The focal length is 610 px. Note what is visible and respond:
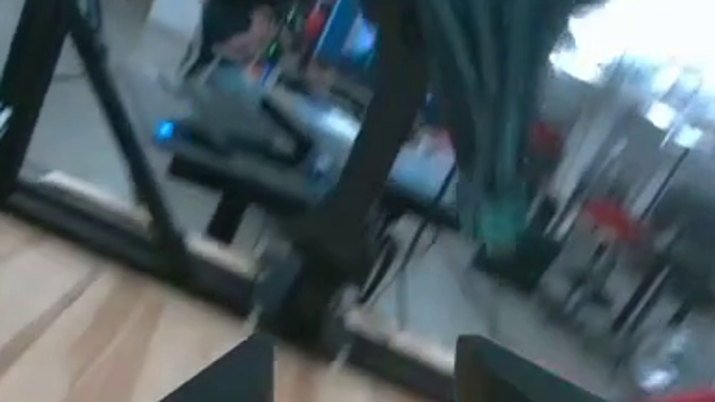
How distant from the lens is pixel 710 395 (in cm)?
57.4

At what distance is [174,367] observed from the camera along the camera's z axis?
51.6cm

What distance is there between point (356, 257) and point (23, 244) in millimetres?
338

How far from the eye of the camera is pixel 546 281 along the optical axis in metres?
4.706

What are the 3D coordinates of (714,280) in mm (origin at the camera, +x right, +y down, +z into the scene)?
(2502, 567, 4410)

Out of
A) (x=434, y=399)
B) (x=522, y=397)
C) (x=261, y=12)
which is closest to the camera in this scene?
(x=522, y=397)

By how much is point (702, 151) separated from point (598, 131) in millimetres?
681

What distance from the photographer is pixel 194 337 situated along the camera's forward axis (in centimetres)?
57.9

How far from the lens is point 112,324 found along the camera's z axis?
1.739ft

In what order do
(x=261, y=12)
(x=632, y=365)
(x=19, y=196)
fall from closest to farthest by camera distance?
(x=261, y=12) < (x=19, y=196) < (x=632, y=365)

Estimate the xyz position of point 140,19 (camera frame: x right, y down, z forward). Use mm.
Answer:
(-1551, -1288, 4309)

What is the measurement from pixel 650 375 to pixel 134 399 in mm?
4363

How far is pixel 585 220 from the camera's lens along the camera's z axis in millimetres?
4551

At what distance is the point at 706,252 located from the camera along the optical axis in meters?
4.403

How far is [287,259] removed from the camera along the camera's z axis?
26.99 inches

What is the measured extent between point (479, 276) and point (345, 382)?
14.466 ft

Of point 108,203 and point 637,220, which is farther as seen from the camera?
point 637,220

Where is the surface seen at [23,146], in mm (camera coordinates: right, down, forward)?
(-346, -57, 604)

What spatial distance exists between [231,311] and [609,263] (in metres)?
4.387

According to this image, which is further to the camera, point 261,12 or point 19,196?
point 19,196

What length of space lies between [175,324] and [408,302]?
3.109 metres

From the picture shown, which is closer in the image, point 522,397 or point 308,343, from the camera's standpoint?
point 522,397

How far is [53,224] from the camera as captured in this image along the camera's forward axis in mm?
622
